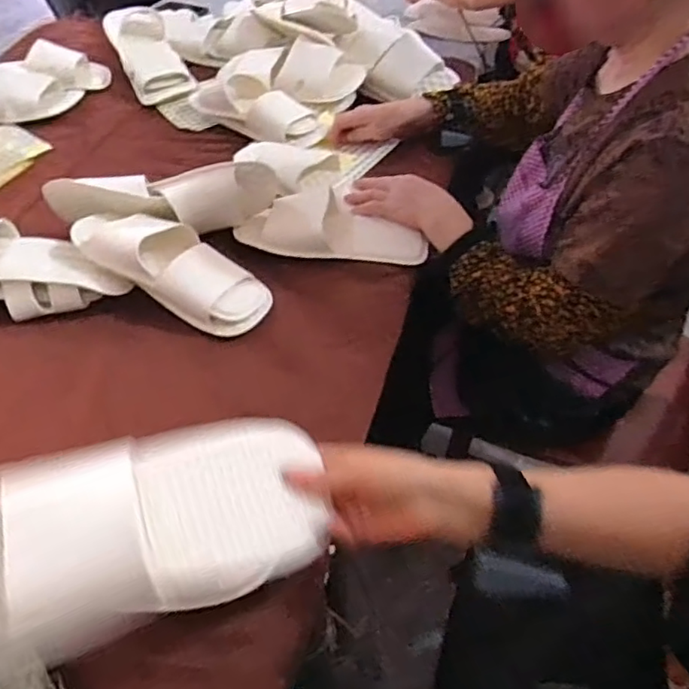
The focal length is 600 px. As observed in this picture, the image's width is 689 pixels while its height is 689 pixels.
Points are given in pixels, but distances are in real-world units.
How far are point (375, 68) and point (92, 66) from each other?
55.4 cm

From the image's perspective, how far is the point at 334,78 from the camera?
1.072 meters

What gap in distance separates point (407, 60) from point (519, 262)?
1.562 feet

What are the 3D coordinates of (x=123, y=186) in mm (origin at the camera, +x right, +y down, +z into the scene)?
(-285, -204, 774)

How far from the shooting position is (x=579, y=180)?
69.1 centimetres

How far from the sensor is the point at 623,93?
0.674m

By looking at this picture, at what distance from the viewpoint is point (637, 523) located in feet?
1.381

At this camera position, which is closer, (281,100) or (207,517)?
(207,517)

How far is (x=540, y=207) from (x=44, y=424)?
2.115ft

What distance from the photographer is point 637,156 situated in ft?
2.029

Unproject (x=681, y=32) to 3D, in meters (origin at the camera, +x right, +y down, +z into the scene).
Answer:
(0.352, -0.325, 0.625)

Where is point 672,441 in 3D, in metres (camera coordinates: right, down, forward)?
(0.605, 0.179, 1.103)

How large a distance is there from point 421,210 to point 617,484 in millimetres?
475

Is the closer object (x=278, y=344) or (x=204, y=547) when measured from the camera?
(x=204, y=547)

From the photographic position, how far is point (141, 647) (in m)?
0.467

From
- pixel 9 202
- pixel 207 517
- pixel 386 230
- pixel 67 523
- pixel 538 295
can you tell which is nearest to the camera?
pixel 67 523

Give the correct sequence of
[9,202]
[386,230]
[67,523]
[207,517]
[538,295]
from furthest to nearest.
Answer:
[9,202] → [386,230] → [538,295] → [207,517] → [67,523]

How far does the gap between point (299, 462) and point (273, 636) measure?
0.489ft

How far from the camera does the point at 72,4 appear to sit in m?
1.901

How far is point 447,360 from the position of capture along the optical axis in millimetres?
966

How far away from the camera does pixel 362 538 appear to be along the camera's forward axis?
17.80 inches

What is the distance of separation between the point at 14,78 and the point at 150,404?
772 millimetres

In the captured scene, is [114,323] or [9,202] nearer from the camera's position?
[114,323]
